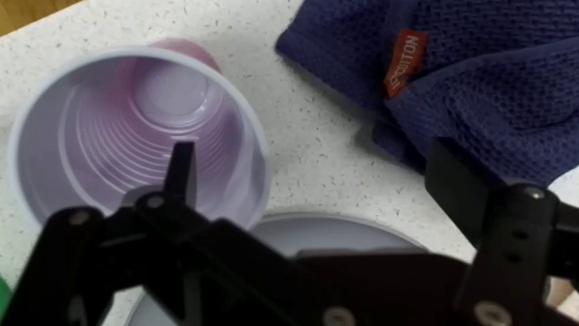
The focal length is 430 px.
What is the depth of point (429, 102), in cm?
22.7
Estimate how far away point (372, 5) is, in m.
0.238
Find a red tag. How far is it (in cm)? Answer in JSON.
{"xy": [405, 61], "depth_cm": 20.6}
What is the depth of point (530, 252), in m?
0.083
